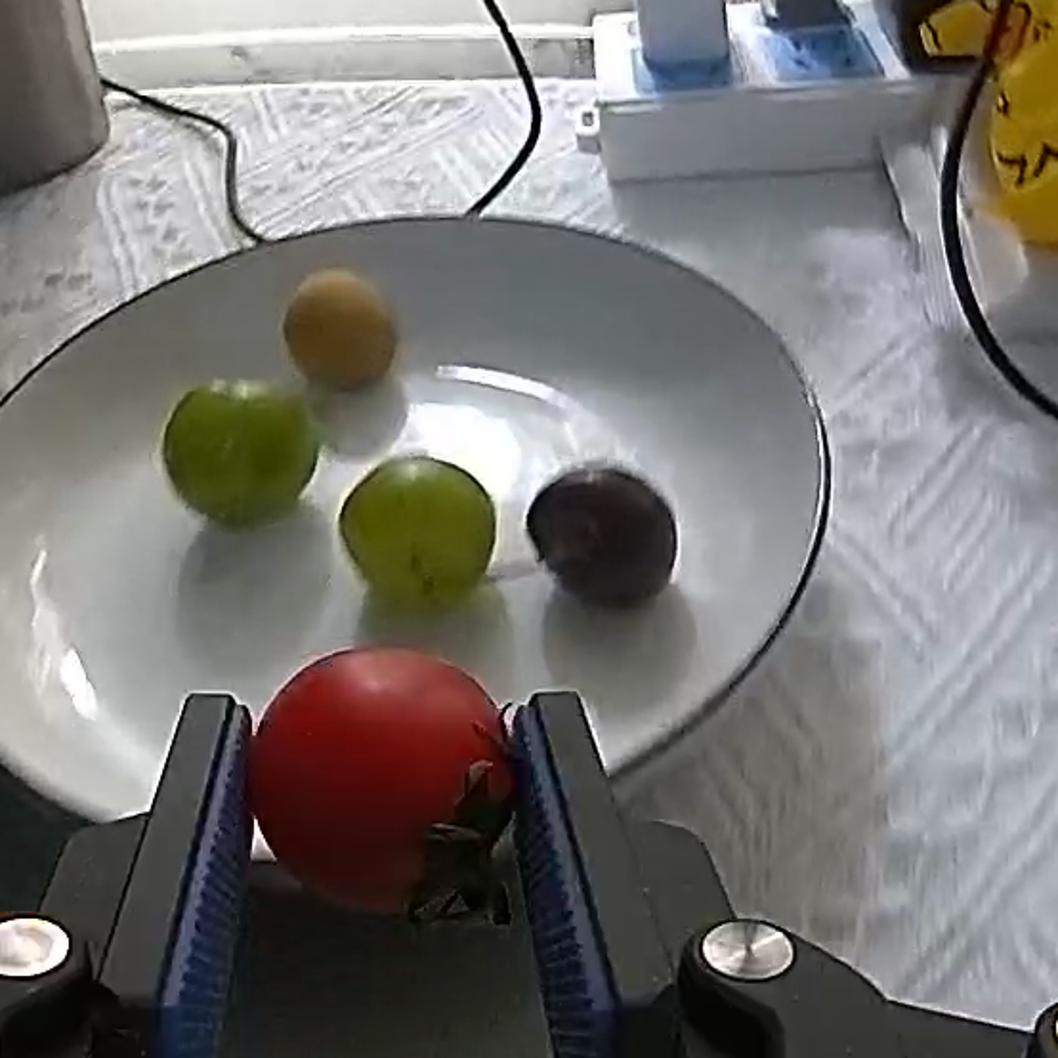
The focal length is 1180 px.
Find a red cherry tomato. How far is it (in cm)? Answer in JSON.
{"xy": [377, 774], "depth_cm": 10.9}
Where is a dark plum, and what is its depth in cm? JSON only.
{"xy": [604, 531], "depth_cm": 20.4}
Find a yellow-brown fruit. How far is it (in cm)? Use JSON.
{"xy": [338, 329], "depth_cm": 27.5}
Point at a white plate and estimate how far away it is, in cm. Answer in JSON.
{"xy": [10, 625], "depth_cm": 22.4}
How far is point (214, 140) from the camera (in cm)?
41.6
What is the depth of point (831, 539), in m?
0.227
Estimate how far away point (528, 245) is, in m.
0.280
